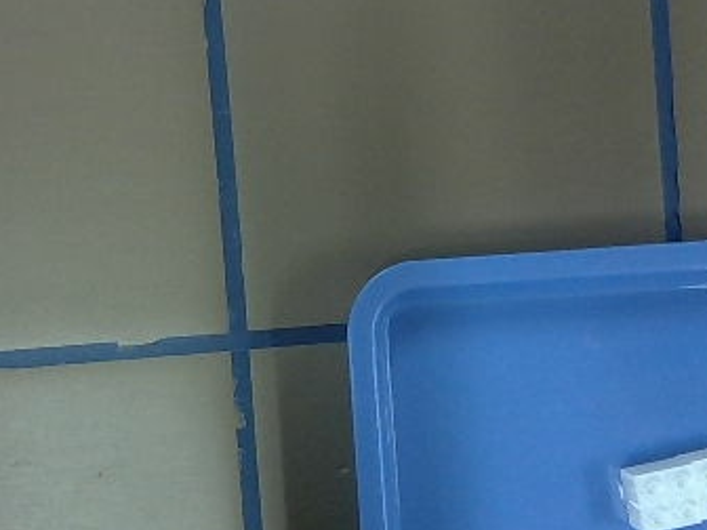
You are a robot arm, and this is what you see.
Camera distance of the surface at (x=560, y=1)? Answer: The scene depth at the surface at (x=560, y=1) is 539 mm.
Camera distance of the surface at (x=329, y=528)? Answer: The scene depth at the surface at (x=329, y=528) is 518 mm.
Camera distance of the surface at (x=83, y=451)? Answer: The scene depth at the surface at (x=83, y=451) is 501 mm.
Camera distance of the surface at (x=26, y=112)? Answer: The scene depth at the surface at (x=26, y=112) is 499 mm.
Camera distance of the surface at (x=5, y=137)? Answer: The scene depth at the surface at (x=5, y=137) is 497 mm.
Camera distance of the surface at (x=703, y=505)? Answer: The scene depth at the surface at (x=703, y=505) is 525 mm.
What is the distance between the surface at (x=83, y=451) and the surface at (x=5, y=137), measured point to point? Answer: Measured in 3D, the distance from the surface at (x=83, y=451) to the surface at (x=5, y=137) is 169 mm.
